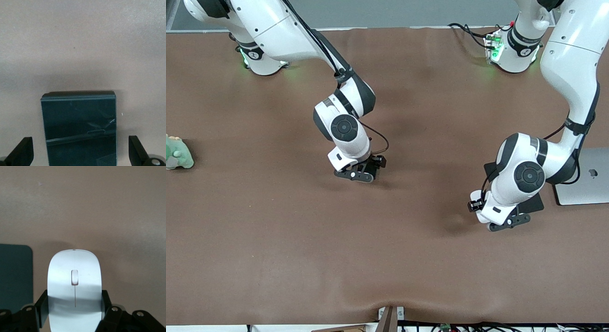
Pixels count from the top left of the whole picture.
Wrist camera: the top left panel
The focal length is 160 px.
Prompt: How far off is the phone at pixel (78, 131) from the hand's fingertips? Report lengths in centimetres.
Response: 1.3 centimetres

